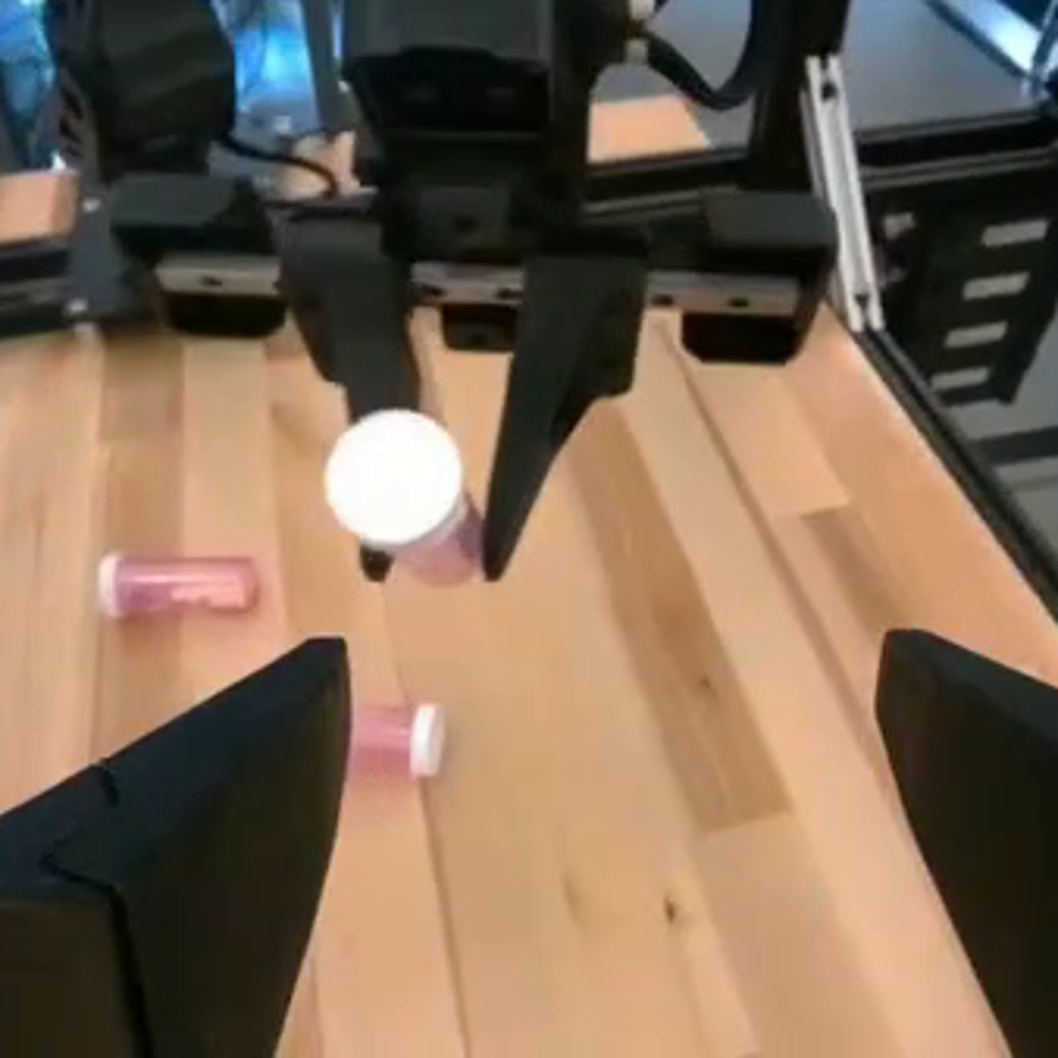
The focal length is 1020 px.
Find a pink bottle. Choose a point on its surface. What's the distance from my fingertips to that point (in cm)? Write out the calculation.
Where the fingertips would meet: at (615, 681), depth ~ 11.0 cm
Pink bottle: at (395, 489), depth ~ 18.5 cm
Ahead = object depth - fingertip depth = 18.5 - 11.0 = 7.5 cm
Right of the fingertips ~ -3.3 cm
Down from the fingertips ~ -2.2 cm
Total distance = sqrt(ahead**2 + right**2 + down**2) = sqrt(7.5**2 + (-3.3)**2 + (-2.2)**2) = 8.5 cm
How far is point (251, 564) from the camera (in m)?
0.44
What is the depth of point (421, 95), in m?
0.23
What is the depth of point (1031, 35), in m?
2.75
